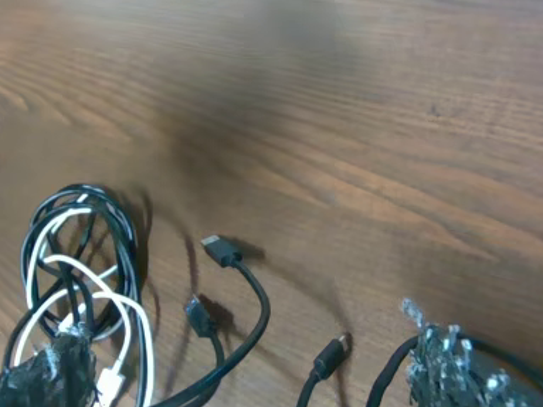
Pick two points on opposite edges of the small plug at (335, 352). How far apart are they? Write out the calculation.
Physical span: about 2.7 cm
Opposite edges: (317, 373), (350, 336)
Apparent span = sqrt((350 - 317)^2 + (373 - 336)^2) = 50 px
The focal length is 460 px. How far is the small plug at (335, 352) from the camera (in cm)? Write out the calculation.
Distance = focal length * physical span / apparent span = 460 * 2.7 / 50 = 24.8 cm
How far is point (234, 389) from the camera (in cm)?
25.6
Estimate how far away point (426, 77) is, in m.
0.325
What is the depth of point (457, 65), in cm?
32.1
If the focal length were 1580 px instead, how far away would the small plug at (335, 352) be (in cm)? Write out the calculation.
Distance = focal length * physical span / apparent span = 1580 * 2.7 / 50 = 85.3 cm
